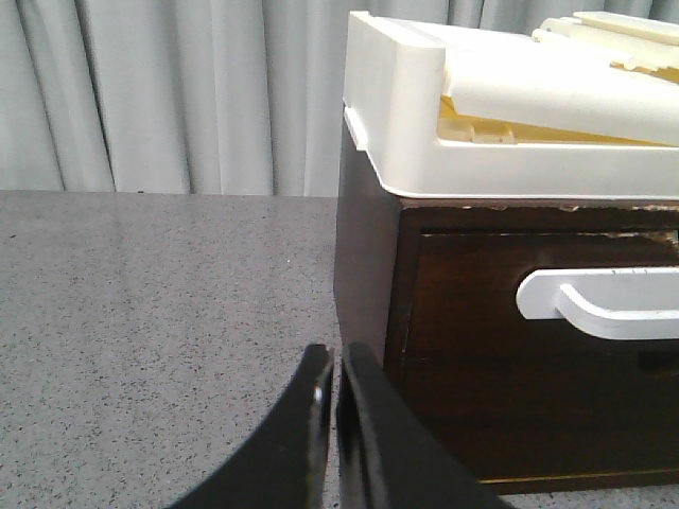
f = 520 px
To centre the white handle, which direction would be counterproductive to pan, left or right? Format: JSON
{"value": "left"}

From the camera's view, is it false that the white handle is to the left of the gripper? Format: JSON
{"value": "yes"}

